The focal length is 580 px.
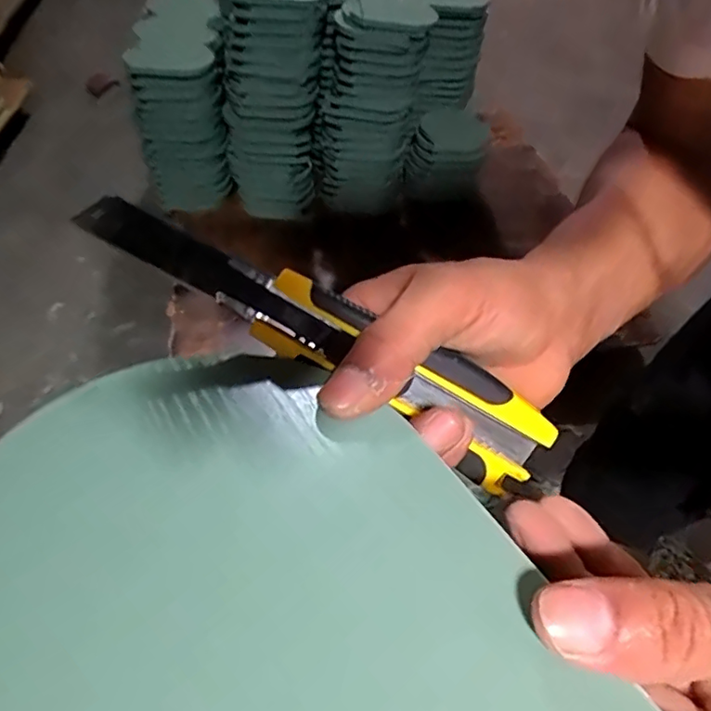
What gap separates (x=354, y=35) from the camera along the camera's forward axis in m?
1.385

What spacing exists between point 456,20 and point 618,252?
1329 mm

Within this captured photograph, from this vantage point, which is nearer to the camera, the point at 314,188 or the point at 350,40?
the point at 350,40

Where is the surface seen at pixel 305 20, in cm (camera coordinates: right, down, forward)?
(-12.8, -86.1, 148.6)

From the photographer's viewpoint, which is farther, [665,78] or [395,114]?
[395,114]

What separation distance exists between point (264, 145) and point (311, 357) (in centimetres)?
144.9

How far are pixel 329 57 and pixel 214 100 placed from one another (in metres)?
0.333

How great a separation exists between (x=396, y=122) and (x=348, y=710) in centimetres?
155.0

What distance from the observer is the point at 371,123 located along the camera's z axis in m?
1.505

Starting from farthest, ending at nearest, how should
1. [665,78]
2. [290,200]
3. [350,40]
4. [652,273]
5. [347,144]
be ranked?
1. [290,200]
2. [347,144]
3. [350,40]
4. [665,78]
5. [652,273]

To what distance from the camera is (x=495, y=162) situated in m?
1.841

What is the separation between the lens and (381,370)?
7.50 inches

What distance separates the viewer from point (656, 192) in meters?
0.326

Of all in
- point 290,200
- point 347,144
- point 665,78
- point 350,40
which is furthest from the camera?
point 290,200

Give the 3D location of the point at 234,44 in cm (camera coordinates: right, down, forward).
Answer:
(-29.3, -75.4, 139.7)

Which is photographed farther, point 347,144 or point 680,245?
point 347,144

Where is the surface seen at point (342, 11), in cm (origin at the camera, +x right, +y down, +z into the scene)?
(-3.2, -81.5, 137.0)

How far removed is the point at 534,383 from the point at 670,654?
0.401 ft

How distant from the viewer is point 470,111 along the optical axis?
6.116ft

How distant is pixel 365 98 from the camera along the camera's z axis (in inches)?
57.70

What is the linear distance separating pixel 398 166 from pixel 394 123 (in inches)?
7.18

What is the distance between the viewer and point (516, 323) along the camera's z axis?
21.4 centimetres

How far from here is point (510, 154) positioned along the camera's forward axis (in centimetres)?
186.7
